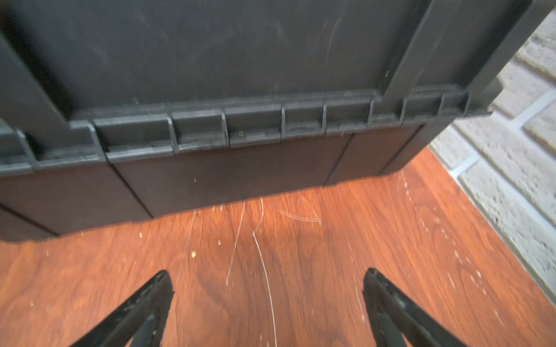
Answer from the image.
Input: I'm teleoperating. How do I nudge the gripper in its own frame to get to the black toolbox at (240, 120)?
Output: 0.7 inches left, 2.5 inches up, 1.6 inches forward
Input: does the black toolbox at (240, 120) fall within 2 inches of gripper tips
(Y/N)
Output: N
